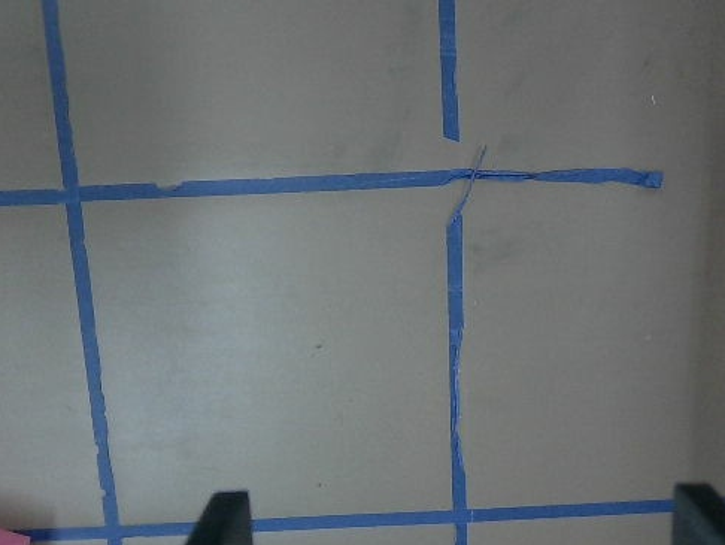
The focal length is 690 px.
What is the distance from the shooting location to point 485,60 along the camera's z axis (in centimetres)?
42.5

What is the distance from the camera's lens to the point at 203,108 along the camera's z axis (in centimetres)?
43.9

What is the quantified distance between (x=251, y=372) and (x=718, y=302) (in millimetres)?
316

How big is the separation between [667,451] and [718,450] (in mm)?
36

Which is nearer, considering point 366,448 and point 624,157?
point 624,157

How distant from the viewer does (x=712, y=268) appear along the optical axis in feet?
1.459

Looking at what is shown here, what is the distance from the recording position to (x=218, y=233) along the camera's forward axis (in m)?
0.455

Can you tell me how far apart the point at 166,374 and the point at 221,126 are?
0.555ft

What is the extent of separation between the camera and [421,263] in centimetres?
45.3

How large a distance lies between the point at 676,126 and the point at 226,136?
0.940ft

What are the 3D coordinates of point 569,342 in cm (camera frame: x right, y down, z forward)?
(13.9, 4.7, 45.9)

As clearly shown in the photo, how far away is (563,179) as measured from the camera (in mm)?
438

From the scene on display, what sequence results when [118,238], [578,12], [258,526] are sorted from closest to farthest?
1. [578,12]
2. [118,238]
3. [258,526]

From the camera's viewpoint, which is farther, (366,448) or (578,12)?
(366,448)

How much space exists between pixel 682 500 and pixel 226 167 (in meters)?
0.362

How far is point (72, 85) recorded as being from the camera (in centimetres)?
44.0

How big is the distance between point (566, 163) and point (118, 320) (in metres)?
0.310

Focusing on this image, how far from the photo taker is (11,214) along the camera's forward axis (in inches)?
18.05

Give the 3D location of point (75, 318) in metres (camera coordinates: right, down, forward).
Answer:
(-0.189, 0.030, 0.470)

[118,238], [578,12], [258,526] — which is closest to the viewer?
[578,12]

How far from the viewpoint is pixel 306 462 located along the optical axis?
48.3 centimetres

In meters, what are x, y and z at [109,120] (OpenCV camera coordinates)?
(-0.159, -0.096, 0.444)

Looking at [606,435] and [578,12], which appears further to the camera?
[606,435]
